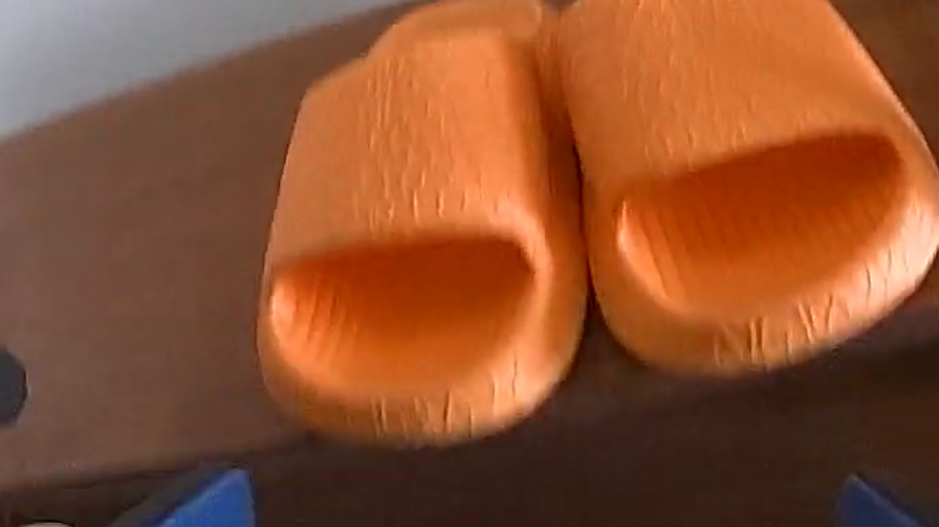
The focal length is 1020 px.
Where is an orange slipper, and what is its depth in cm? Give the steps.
Position in the image: (758, 185)
Edges: (582, 174), (913, 122)
Span in pixels = √((913 - 582)² + (174 - 122)²) = 335 px
Physical span ≈ 10.0 cm
Distance from the camera = focal length × physical span / span in pixels = 1020 × 10.0 / 335 = 30.4 cm
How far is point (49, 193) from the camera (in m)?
0.516
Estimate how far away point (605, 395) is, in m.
0.294
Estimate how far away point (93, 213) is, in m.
0.482
